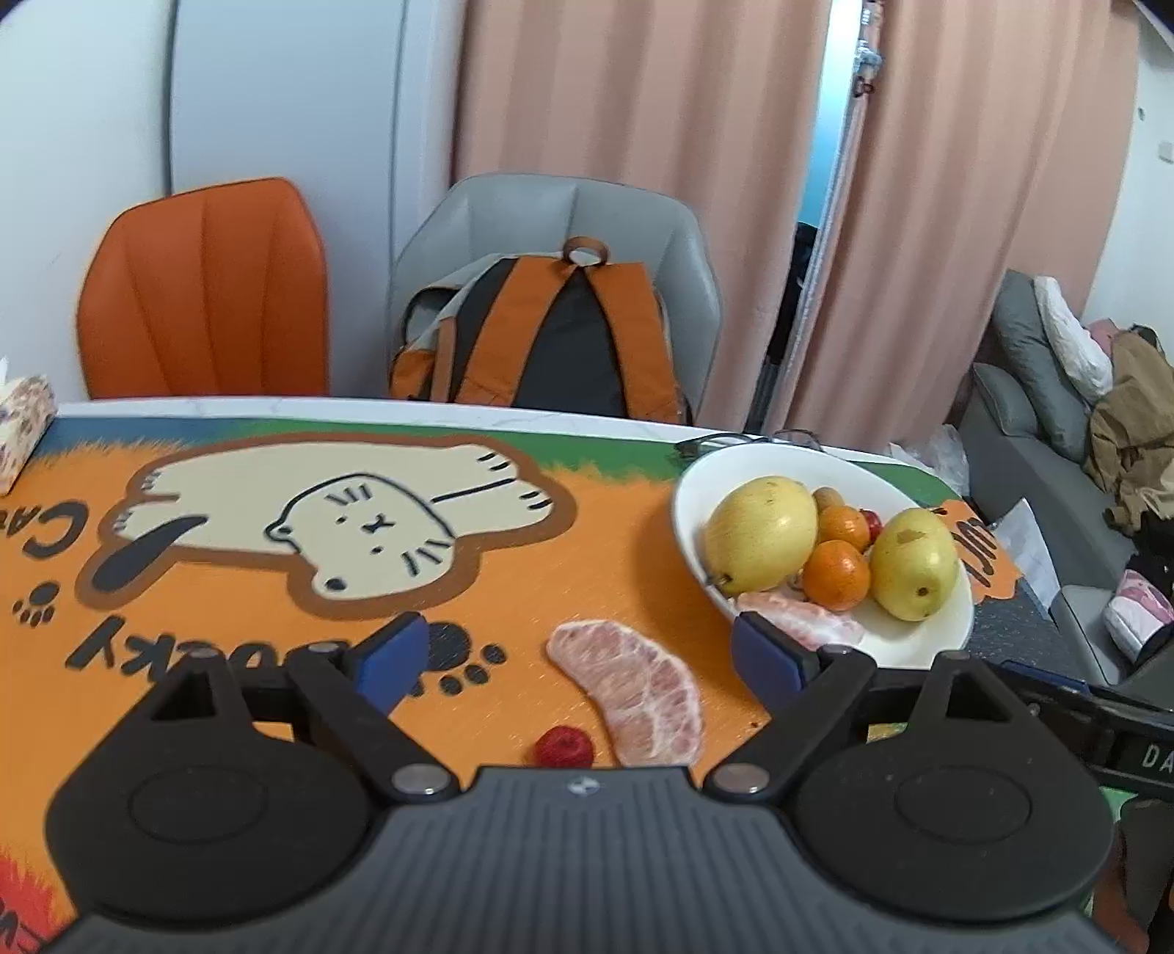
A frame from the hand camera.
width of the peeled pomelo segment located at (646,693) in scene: 4.3 cm
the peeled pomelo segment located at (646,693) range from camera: 23.7 cm
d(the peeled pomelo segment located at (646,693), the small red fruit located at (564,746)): 4.8 cm
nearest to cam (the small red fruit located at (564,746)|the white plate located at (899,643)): The small red fruit
